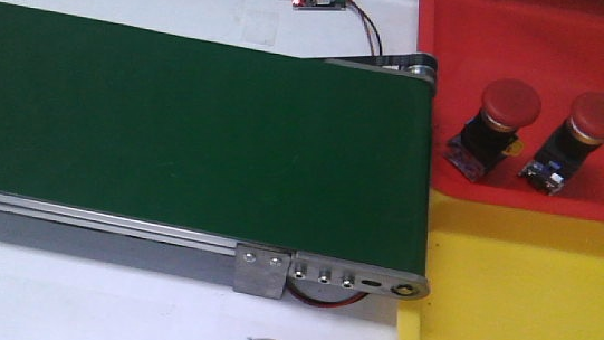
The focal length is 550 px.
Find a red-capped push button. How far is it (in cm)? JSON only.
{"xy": [510, 101], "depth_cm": 36.3}
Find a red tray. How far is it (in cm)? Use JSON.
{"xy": [535, 31], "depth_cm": 50.1}
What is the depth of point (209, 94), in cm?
36.6
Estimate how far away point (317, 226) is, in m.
0.325
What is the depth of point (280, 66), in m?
0.381
